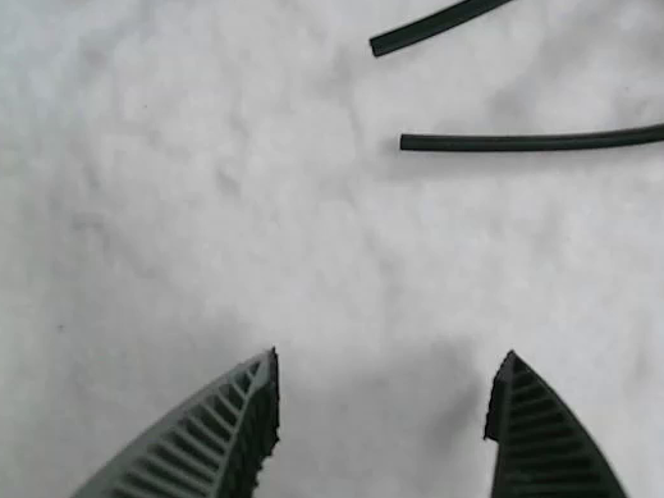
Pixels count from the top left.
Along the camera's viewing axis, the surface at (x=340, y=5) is 0.130 meters out.
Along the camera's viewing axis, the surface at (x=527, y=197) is 0.122 meters out.
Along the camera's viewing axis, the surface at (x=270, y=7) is 0.133 meters out.
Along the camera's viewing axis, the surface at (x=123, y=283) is 0.134 meters out.
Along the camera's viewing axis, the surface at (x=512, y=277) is 0.122 meters out.
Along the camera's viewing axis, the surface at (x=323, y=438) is 0.125 meters out.
